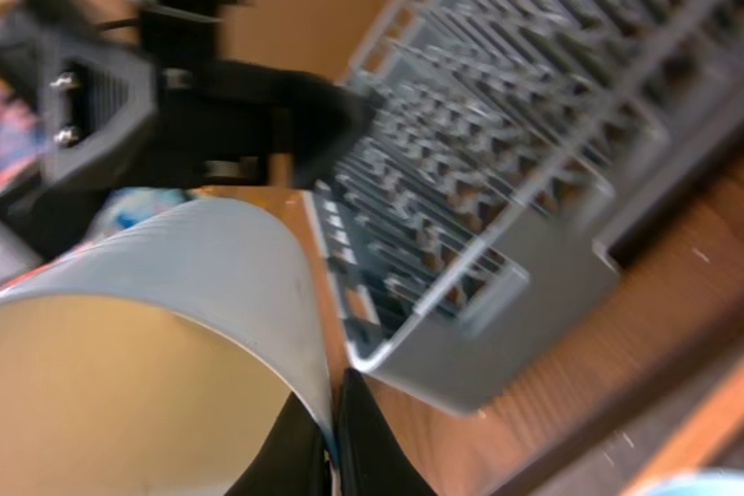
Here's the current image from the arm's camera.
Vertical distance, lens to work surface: 27.9 centimetres.
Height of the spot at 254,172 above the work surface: 23.5 centimetres.
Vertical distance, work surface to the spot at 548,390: 0.0 centimetres.
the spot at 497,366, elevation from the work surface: 2.2 centimetres.
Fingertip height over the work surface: 22.9 centimetres.
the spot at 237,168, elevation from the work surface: 24.5 centimetres.
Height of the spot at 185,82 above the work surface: 29.0 centimetres.
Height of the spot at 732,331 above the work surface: 0.0 centimetres.
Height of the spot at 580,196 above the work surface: 6.9 centimetres.
